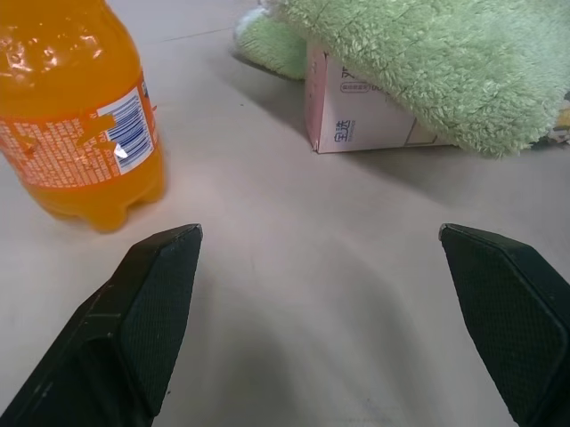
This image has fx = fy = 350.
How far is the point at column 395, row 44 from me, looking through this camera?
approximately 13.1 cm

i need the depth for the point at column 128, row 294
approximately 6.4 cm

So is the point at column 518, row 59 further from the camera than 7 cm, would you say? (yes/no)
yes

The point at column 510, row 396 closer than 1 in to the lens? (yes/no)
no

